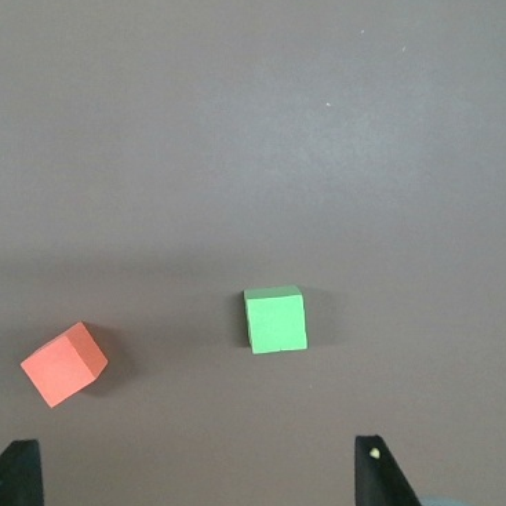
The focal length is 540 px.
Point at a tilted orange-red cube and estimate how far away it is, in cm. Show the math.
Location: (64, 361)
Opposite edges: (35, 385), (97, 344)
Apparent size = √((97 − 35)² + (385 − 344)²) = 74 px
True size ≈ 7.9 cm
Depth = focal length × true size ÷ apparent size = 540 × 7.9 ÷ 74 = 57.6 cm
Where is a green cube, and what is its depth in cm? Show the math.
Location: (273, 320)
Opposite edges: (273, 286), (279, 352)
Apparent size = √((279 − 273)² + (352 − 286)²) = 66 px
True size ≈ 7.3 cm
Depth = focal length × true size ÷ apparent size = 540 × 7.3 ÷ 66 = 59.7 cm
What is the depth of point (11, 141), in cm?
60.1
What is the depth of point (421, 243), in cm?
61.0
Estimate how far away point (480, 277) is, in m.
0.614
